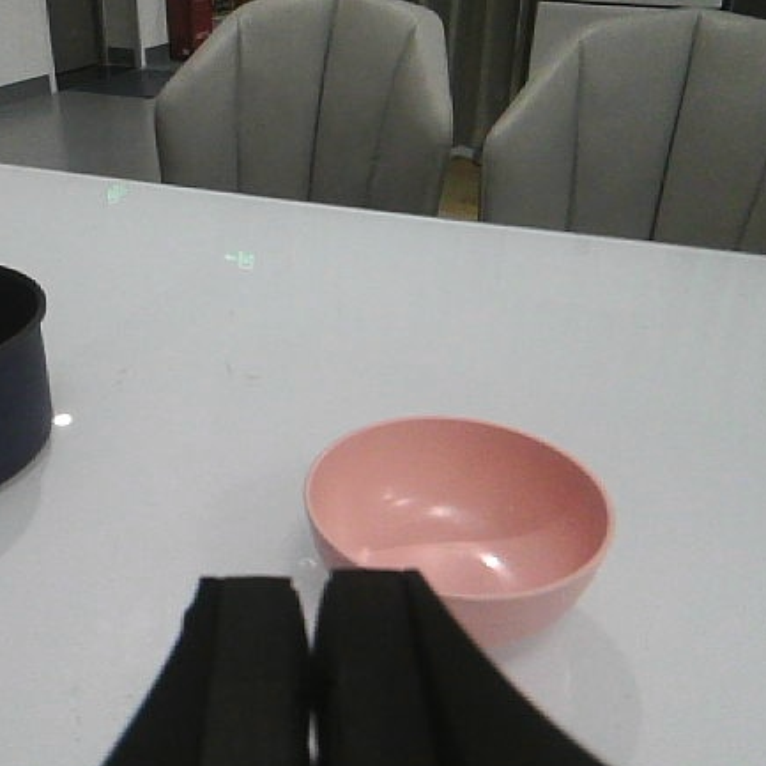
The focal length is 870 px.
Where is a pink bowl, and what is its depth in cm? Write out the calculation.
Pixel: (474, 505)
Edges: (330, 448), (586, 583)
Size in the image = √((586 - 330)² + (583 - 448)²) = 289 px
Real size ≈ 13.4 cm
Depth = focal length × real size / size in the image = 870 × 13.4 / 289 = 40.3 cm
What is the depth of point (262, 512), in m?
0.471
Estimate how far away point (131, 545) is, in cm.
44.6
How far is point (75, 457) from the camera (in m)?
0.513
